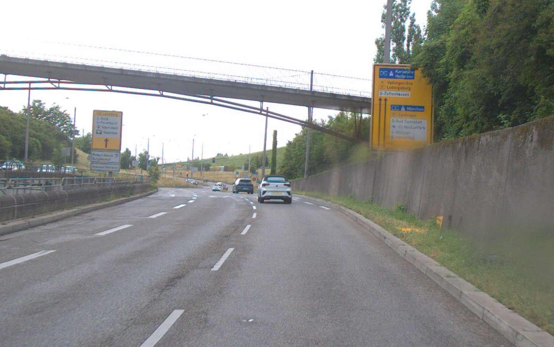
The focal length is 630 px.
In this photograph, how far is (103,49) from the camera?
136 feet

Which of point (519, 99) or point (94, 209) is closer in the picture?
point (519, 99)

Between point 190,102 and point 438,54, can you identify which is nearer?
point 438,54

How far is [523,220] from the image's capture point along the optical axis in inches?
398

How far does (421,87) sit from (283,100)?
61.4ft

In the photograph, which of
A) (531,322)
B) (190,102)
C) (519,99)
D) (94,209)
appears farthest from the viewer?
(190,102)

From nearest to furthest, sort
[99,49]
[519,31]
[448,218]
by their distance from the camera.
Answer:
[519,31] → [448,218] → [99,49]

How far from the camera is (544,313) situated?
240 inches

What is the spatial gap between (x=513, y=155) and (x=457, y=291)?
3.88 metres

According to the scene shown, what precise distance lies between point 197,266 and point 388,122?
1800 centimetres

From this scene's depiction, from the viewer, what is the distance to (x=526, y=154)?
10.4 m

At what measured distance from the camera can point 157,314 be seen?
697 cm

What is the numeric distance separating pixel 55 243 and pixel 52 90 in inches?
1303

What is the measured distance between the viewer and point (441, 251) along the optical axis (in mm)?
10923

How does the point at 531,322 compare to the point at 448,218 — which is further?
the point at 448,218

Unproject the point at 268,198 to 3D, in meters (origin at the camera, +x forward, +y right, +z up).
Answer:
(34.43, -0.46, -1.30)

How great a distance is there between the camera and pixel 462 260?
9596 millimetres

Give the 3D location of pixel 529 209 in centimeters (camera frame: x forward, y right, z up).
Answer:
(994, 406, -55)

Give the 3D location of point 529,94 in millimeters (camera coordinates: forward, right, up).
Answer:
(15703, 6451, 1914)

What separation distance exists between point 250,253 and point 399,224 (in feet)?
20.4

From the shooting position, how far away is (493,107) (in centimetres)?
1982

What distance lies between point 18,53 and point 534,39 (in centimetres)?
4031

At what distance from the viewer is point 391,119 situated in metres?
27.2
